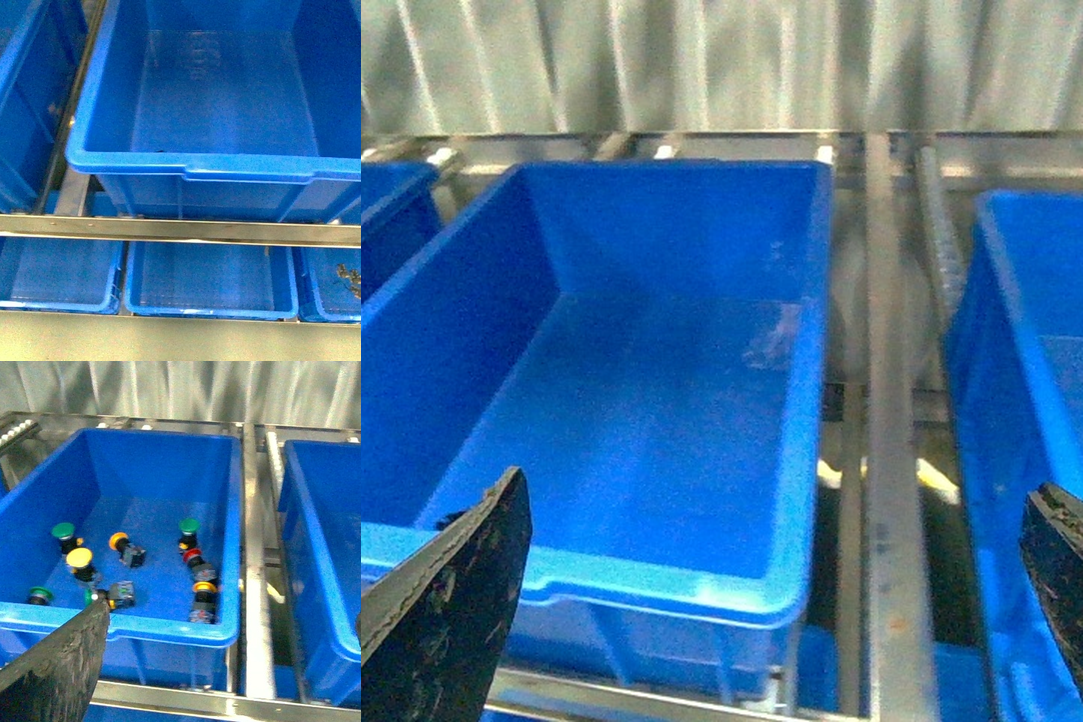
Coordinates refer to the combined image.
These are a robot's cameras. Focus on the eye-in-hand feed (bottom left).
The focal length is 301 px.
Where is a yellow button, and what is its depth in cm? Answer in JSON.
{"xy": [80, 557], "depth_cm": 48.5}
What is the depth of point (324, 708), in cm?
36.9
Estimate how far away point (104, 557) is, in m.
0.58
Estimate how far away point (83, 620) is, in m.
0.08
